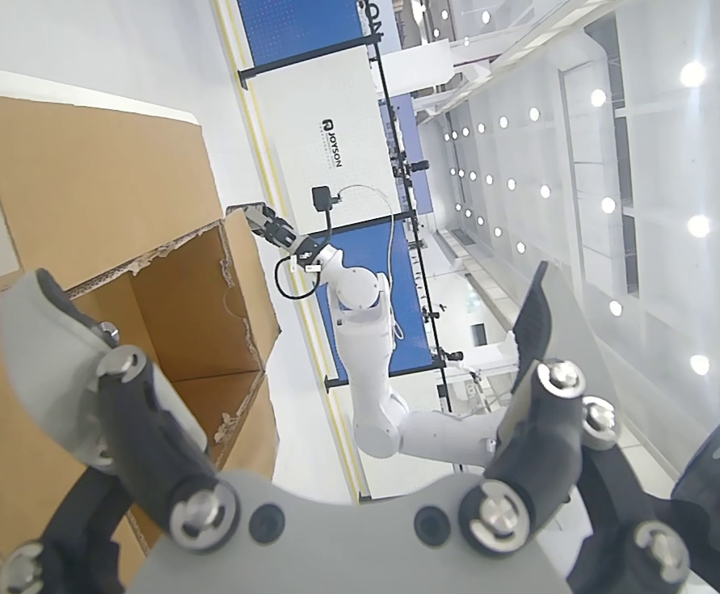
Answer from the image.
**Estimate the distance that separates the spot at pixel (255, 212) and the spot at pixel (670, 297).
[1] 2.66 m
[2] 0.65 m
[3] 5.39 m
[4] 1.31 m**
3

**Estimate the distance that separates the spot at pixel (676, 233) and the spot at pixel (372, 73).
[1] 3.82 m
[2] 1.45 m
[3] 2.36 m
[4] 0.90 m**
1

**Estimate the distance that separates the spot at pixel (320, 408) and the spot at pixel (321, 415).
[1] 0.14 m
[2] 0.07 m
[3] 0.03 m**
2

**depth from camera for the spot at pixel (284, 2)
[1] 4.68 m
[2] 2.64 m**
2

**Which is closer to the camera if you compare the spot at pixel (372, 73) and the spot at pixel (320, 408)?
[1] the spot at pixel (320, 408)
[2] the spot at pixel (372, 73)**
2

